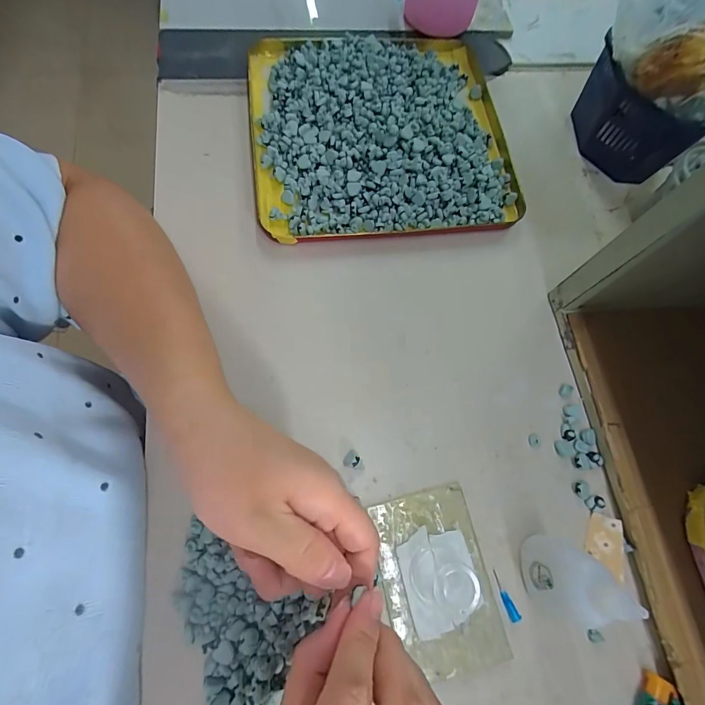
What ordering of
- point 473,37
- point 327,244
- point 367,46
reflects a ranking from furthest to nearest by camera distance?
point 473,37
point 367,46
point 327,244

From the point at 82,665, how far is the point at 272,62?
508 mm

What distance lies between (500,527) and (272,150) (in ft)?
1.19

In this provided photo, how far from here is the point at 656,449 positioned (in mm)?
278

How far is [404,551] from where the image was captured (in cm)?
24.9

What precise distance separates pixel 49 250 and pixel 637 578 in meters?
0.44

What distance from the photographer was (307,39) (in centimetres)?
37.9

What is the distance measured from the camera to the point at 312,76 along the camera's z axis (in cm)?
36.3

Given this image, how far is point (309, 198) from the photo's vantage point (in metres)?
0.33

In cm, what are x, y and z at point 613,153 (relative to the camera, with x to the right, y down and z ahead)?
(26.3, -20.0, 37.9)

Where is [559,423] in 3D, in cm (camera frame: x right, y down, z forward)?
(16.1, 5.5, 29.1)

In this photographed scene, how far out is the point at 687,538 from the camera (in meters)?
0.26

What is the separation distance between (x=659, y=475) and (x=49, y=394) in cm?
40.9

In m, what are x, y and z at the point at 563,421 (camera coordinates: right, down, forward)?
(0.163, 0.053, 0.291)

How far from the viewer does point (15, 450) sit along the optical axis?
19.1cm

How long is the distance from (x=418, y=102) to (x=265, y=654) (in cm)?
45.0

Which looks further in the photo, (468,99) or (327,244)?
(468,99)

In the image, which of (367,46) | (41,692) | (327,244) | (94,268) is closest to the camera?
(41,692)

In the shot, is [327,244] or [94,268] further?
[327,244]

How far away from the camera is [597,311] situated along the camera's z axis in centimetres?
31.8

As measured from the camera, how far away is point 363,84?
0.36m

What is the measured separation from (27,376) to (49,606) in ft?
0.40

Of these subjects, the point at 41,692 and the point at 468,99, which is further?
the point at 468,99
